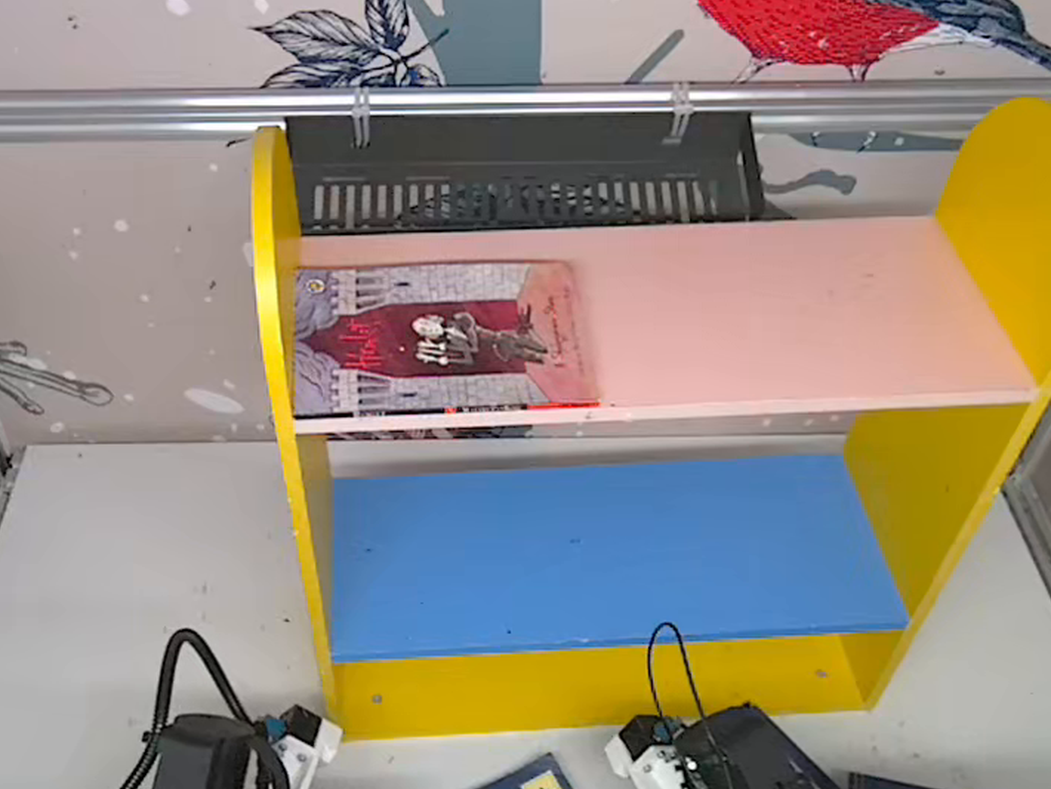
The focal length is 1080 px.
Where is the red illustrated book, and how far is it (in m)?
(373, 339), 0.721 m
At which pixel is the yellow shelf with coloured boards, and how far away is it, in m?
(795, 430), 1.256 m
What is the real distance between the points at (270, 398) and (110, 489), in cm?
60.9
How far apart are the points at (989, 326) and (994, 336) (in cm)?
1.6
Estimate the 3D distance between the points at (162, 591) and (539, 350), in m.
0.56
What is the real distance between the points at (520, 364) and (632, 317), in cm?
9.8
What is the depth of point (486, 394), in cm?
69.1
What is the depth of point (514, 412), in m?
0.69
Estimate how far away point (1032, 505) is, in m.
1.24
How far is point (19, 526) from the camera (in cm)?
118.3
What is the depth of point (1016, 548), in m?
1.14
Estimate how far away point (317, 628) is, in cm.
85.3
